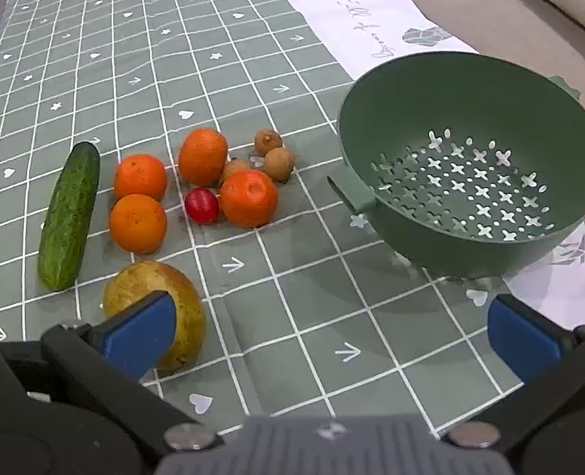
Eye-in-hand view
When pixel (13, 311) and pixel (533, 241) are compared by distance to the camera, the closer is pixel (533, 241).
From the viewpoint of this photo, pixel (138, 126) is 45.7cm away.
Pixel (499, 2) has a depth from the camera of 56.9cm.
Out of pixel (222, 324) and pixel (401, 462), closest to the camera is pixel (401, 462).
From the lens, pixel (132, 177) is about 36.8cm away.
